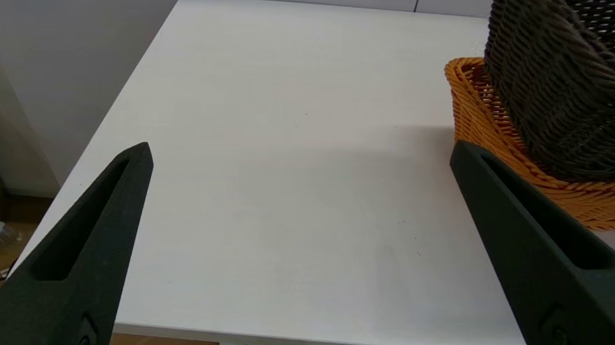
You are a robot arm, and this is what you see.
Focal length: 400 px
The point at x=389, y=223 is at a depth of 36.6 centimeters.
Between the point at x=262, y=180 and the point at x=345, y=19, the one lying at greater depth is the point at x=345, y=19.
The distance between the lens and the point at x=258, y=282 is 30.7 centimeters.
The depth of the point at x=608, y=118 is 24.5 centimeters.
Between the point at x=605, y=113 and the point at x=268, y=266, the greater distance from the camera belongs to the point at x=268, y=266.
The straight-line distance between the point at x=389, y=223 and the point at x=608, y=118 is 17.7 centimeters.
